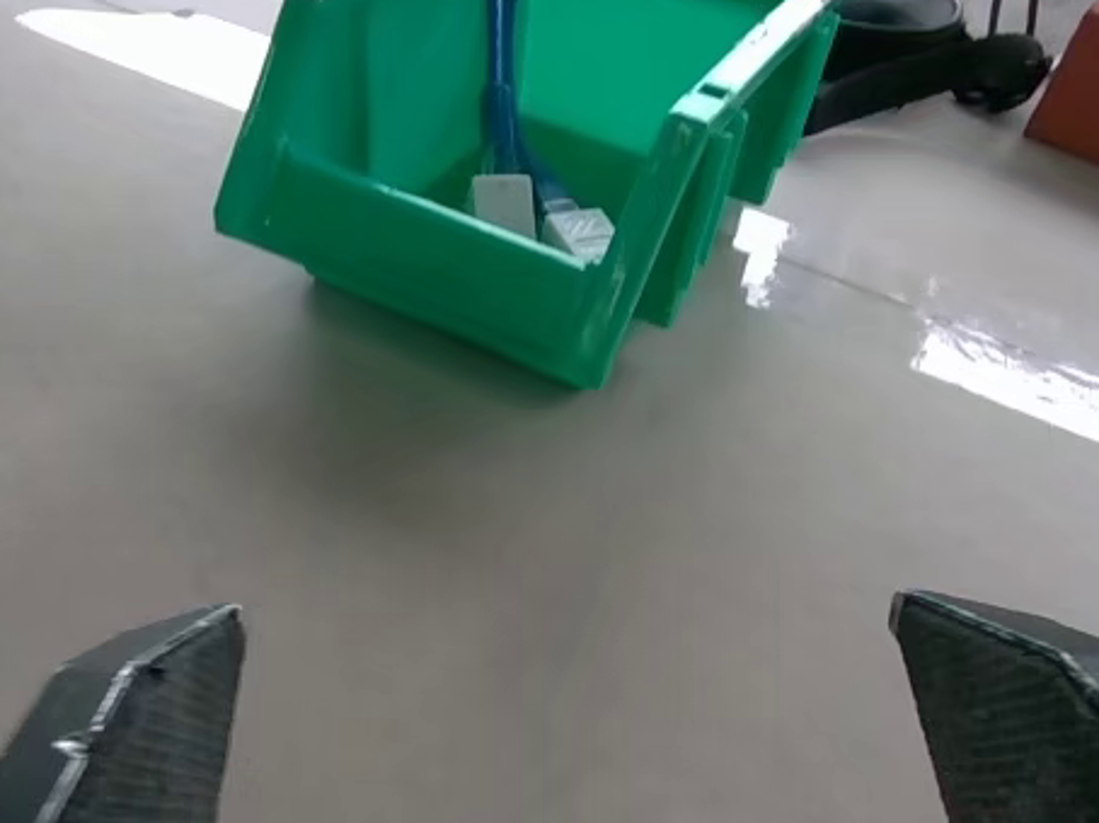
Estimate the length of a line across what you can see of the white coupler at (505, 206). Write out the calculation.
Real span ≈ 1.9 cm
Endpoints: (473, 206), (533, 206)
Span in pixels = 533 - 473 = 60 px
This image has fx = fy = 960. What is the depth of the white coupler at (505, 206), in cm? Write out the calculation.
Depth = focal length * real span / span in pixels = 960 * 1.9 / 60 = 30.4 cm
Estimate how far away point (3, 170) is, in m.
0.334
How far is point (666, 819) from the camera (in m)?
0.191
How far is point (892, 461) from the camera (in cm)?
27.2
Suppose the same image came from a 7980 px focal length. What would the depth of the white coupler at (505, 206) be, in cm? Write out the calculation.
Depth = focal length * real span / span in pixels = 7980 * 1.9 / 60 = 252.7 cm
